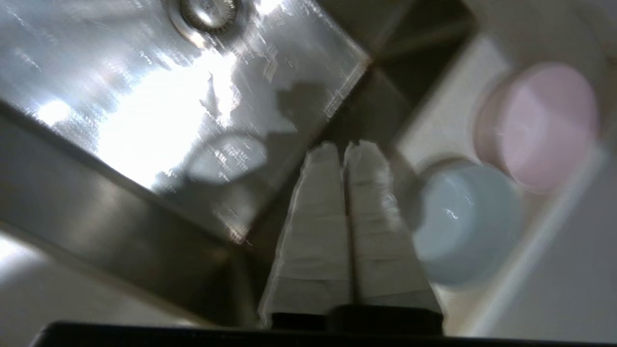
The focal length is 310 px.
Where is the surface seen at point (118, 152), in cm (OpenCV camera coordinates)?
(-26.7, -3.1, 42.9)

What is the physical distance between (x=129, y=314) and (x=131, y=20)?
1.243 feet

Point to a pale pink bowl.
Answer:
(545, 123)

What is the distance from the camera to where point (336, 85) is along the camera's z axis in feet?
1.659

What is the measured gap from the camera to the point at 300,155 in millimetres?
498

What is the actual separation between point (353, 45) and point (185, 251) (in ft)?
1.333

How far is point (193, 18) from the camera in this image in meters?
0.441

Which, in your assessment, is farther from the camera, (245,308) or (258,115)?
(258,115)

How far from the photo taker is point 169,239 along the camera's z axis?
41.0 cm

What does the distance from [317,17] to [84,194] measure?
1.345 feet

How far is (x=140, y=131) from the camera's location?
434 millimetres

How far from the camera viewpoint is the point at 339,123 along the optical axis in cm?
49.7

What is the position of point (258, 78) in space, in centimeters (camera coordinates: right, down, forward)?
(-7.8, -14.7, 47.3)

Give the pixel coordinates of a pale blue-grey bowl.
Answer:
(465, 222)

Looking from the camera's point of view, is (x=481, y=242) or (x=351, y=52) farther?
(x=351, y=52)

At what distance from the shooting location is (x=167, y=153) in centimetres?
44.5

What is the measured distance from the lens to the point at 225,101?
462 millimetres

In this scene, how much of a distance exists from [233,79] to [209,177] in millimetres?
151
